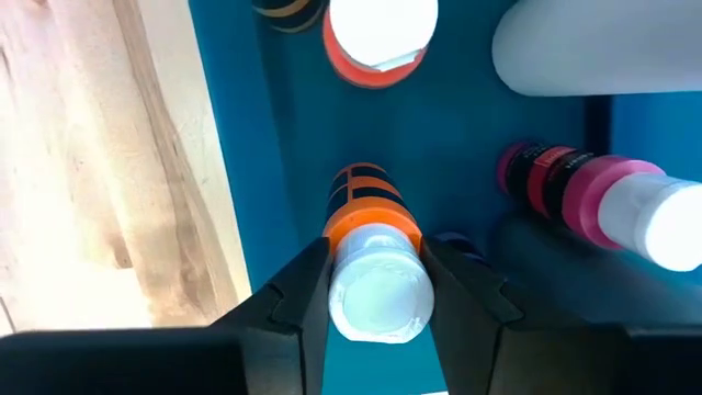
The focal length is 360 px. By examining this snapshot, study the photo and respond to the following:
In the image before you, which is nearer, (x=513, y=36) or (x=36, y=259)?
(x=513, y=36)

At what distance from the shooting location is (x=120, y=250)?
0.210 meters

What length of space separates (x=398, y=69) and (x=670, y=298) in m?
0.110

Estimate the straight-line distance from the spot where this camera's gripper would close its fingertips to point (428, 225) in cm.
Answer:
10.4

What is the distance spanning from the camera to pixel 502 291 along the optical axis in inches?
2.72

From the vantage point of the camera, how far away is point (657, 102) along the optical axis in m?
0.152

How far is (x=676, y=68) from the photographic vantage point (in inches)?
3.73

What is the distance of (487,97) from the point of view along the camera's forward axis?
0.190 metres

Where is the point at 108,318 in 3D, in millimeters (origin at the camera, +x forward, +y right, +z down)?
(221, -151, 77)

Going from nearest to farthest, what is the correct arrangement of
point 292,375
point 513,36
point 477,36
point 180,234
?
point 292,375 → point 513,36 → point 477,36 → point 180,234

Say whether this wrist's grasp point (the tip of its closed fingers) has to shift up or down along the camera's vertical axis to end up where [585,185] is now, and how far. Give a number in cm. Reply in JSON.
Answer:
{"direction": "up", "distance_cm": 2.2}

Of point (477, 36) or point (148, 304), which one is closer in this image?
point (477, 36)

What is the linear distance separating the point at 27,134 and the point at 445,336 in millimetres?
236

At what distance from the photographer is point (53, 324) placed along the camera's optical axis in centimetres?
22.1

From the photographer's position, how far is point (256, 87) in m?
0.172

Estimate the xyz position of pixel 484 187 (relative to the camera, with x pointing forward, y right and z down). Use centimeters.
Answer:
(20.1, 7.6, -0.4)

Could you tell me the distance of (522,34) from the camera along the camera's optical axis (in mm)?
153

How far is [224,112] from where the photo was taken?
0.130 m

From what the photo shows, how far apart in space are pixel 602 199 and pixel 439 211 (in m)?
0.091

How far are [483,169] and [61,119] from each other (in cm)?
23.2

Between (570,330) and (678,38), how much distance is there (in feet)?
0.293

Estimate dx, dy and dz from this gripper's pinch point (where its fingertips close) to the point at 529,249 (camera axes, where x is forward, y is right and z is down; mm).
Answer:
(57, 73, 7)

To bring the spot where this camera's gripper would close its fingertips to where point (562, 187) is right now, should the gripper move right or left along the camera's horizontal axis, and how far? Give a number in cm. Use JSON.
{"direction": "right", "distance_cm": 7.4}

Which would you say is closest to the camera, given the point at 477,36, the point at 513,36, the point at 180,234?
the point at 513,36

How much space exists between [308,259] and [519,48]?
0.138 meters

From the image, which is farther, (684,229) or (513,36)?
(513,36)

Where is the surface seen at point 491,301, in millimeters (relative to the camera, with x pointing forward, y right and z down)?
(66, 26, 20)
